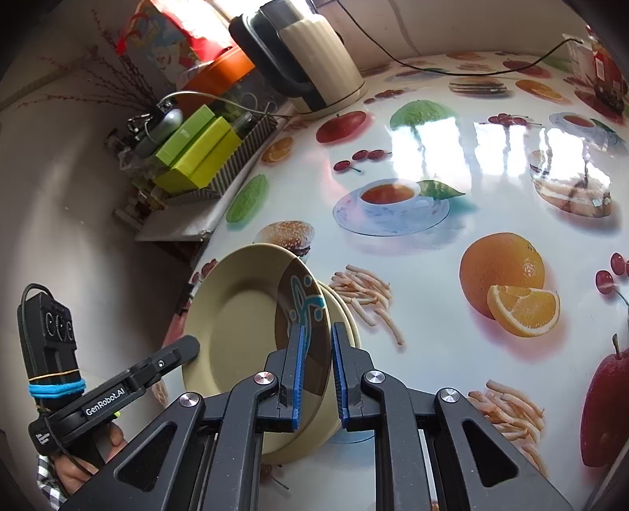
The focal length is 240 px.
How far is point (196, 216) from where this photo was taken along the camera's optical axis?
45.1 centimetres

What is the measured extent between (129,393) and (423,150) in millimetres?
320

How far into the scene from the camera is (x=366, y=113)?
0.313m

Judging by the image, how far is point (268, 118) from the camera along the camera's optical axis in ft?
1.532

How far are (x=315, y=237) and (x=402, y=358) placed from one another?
13.8 cm

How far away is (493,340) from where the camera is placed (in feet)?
0.362

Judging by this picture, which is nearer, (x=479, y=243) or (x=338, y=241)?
(x=479, y=243)

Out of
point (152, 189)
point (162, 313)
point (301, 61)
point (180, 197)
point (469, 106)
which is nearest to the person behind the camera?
point (469, 106)

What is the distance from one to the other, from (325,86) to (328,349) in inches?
15.40

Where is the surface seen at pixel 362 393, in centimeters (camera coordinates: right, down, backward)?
(1.6, 4.6, -7.2)

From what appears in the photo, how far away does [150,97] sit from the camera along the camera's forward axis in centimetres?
55.4

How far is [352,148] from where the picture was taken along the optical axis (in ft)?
0.917

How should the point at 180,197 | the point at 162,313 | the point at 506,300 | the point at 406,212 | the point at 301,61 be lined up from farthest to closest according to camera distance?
the point at 162,313
the point at 180,197
the point at 301,61
the point at 406,212
the point at 506,300

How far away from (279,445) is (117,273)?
1.061m

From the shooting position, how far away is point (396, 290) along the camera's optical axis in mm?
163

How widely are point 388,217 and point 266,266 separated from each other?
11.0cm

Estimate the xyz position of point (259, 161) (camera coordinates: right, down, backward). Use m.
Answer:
(-0.097, -0.168, -0.403)

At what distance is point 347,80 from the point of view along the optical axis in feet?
1.082

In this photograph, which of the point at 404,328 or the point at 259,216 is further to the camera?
the point at 259,216

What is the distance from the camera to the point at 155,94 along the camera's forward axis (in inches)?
21.80

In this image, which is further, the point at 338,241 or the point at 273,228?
the point at 273,228

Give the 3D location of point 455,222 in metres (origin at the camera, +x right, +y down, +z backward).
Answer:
(0.107, -0.026, -0.162)

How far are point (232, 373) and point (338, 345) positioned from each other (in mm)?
97
